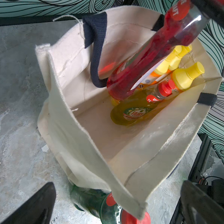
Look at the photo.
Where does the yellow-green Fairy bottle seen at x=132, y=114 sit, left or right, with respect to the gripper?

right

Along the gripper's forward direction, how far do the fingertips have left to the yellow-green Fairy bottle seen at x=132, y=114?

~0.241 m

